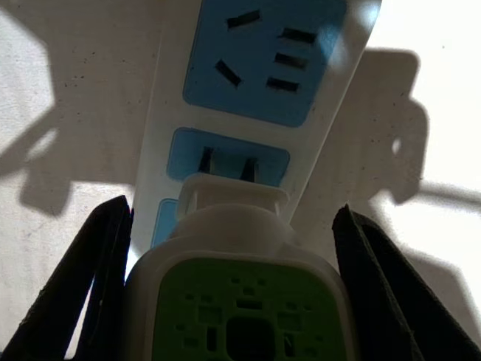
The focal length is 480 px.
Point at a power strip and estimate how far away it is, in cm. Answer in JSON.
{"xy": [265, 28], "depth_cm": 11.9}
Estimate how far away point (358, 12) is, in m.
0.117
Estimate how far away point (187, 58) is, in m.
0.125
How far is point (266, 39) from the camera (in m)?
0.120
